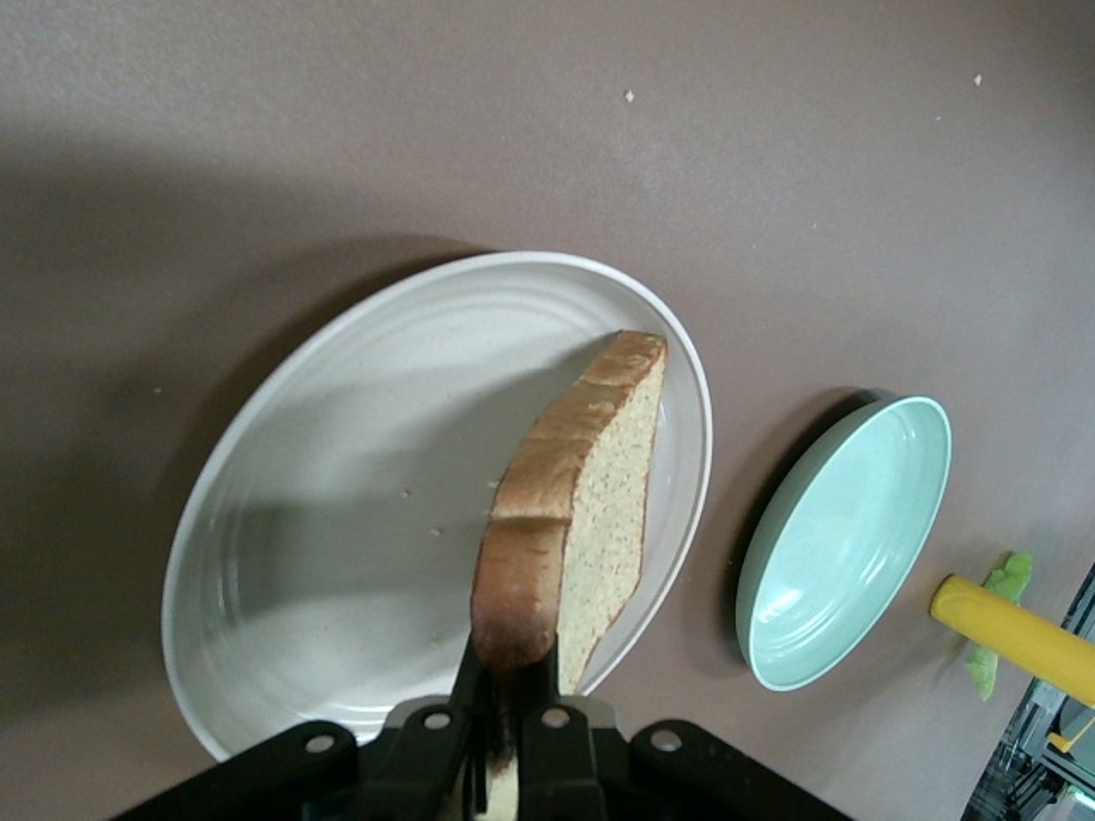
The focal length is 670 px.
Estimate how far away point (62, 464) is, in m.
0.16
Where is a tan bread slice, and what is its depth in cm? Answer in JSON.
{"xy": [560, 551], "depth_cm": 14.5}
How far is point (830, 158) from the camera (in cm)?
29.2
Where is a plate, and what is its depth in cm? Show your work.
Location: (846, 525)
Endpoints: (757, 674), (923, 397)
Span in pixels = √((923 - 757)² + (674 - 397)²) = 323 px
Physical span ≈ 19.1 cm
Distance = focal length · physical span / span in pixels = 670 · 19.1 / 323 = 39.6 cm
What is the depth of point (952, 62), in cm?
32.2
